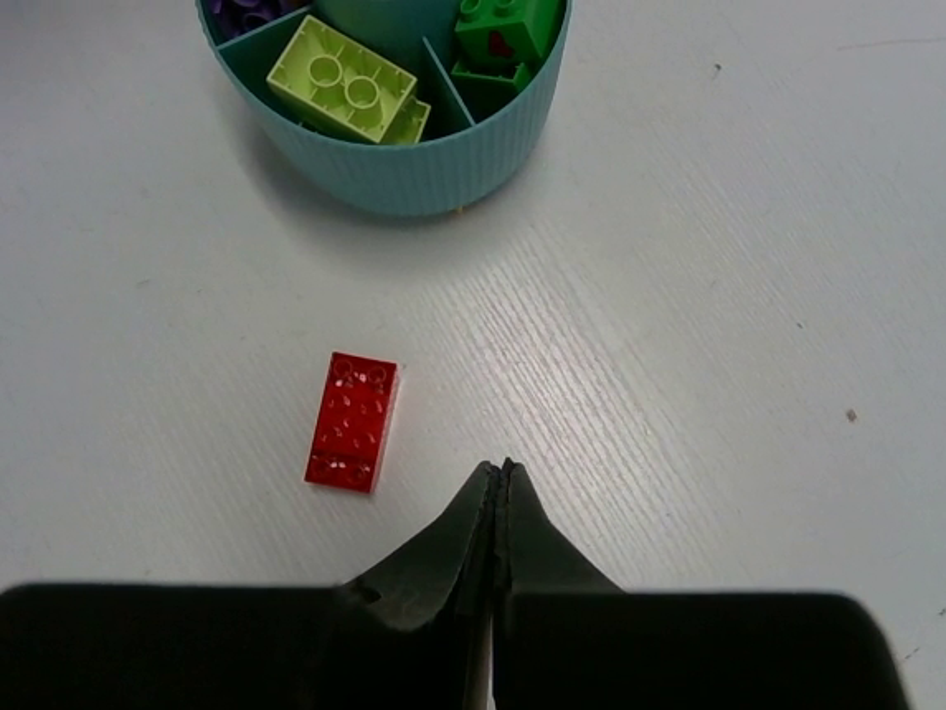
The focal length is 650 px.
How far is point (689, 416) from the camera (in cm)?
33.7
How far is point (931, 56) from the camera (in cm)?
36.8
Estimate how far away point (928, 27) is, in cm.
37.0
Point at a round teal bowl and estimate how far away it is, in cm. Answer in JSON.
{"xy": [435, 177], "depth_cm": 27.3}
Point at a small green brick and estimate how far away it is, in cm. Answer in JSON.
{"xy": [501, 33], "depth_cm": 25.0}
